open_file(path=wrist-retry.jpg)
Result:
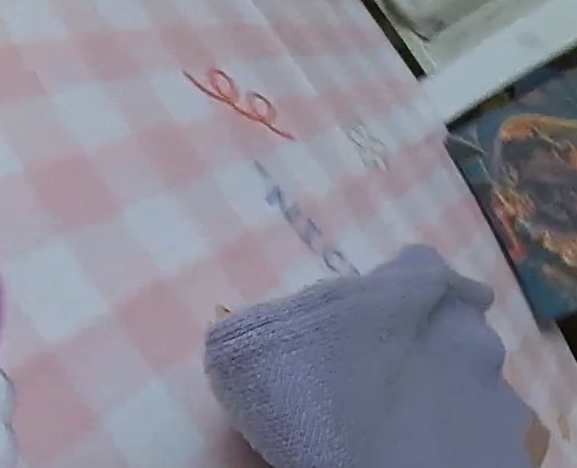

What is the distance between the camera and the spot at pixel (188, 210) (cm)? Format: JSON {"estimate_cm": 22.1}
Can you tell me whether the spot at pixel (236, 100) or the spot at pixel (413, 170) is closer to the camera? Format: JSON {"estimate": "spot at pixel (236, 100)"}
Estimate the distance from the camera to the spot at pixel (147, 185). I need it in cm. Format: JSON {"estimate_cm": 21.1}
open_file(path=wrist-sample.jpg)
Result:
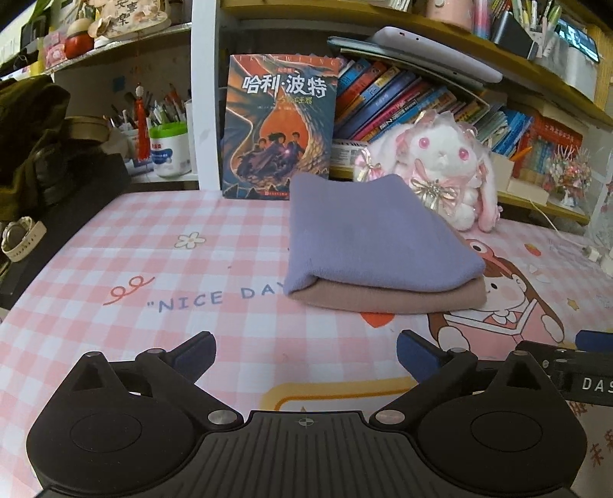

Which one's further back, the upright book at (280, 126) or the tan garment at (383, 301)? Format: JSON {"estimate": "upright book"}
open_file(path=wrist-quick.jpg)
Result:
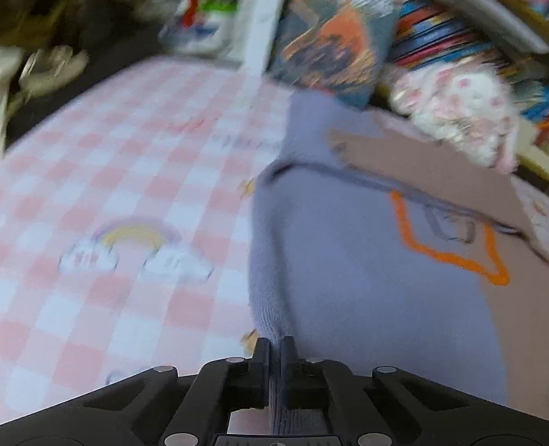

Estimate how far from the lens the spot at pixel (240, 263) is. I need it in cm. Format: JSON {"estimate_cm": 22.1}
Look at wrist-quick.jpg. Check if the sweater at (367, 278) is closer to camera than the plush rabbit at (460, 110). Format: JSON {"estimate": true}
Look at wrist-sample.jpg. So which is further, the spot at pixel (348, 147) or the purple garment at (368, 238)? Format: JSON {"estimate": "spot at pixel (348, 147)"}
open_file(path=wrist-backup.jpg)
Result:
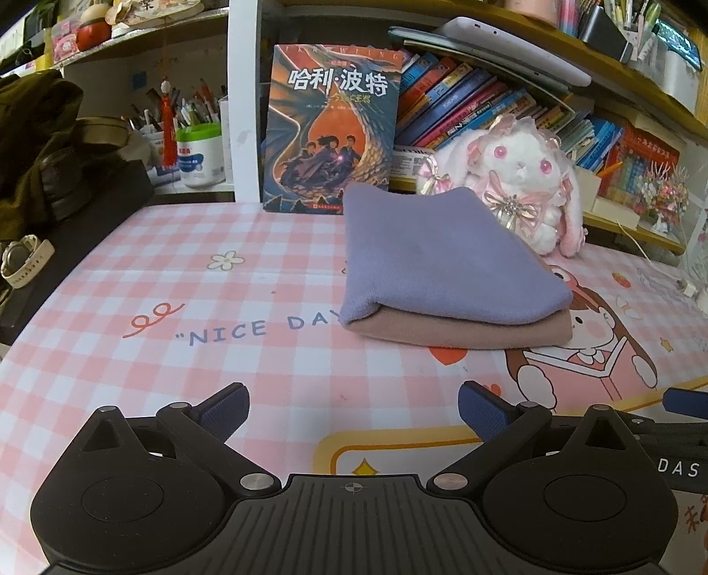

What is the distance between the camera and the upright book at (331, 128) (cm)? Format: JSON {"estimate_cm": 36.4}
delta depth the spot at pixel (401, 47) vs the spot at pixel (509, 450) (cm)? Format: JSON {"estimate_cm": 31.1}
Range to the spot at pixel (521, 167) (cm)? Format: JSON {"estimate_cm": 34.7}
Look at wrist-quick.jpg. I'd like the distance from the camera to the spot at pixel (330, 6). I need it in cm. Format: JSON {"estimate_cm": 43.5}
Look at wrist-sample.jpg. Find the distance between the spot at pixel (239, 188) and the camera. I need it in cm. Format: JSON {"estimate_cm": 42.5}
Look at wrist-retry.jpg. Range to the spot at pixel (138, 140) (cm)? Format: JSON {"estimate_cm": 21.9}
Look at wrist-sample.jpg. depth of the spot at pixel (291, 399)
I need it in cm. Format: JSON {"estimate_cm": 18.7}
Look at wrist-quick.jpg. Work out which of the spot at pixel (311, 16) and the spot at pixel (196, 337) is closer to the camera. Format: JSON {"estimate": "spot at pixel (196, 337)"}
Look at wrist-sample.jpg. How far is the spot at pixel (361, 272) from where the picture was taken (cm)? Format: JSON {"estimate_cm": 23.1}
